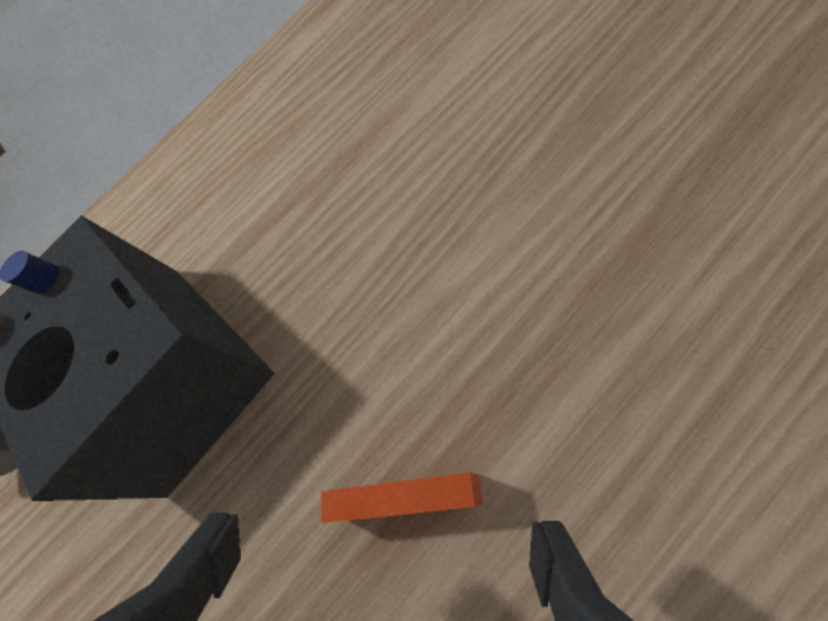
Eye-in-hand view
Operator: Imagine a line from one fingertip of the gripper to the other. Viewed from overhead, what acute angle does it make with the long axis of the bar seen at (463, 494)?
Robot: 7 degrees.
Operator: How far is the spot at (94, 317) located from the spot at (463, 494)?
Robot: 7 inches.
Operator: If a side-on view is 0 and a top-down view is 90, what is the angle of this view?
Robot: 62 degrees.
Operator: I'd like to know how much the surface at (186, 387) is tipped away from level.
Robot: 90 degrees.
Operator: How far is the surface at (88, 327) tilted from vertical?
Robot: 90 degrees.
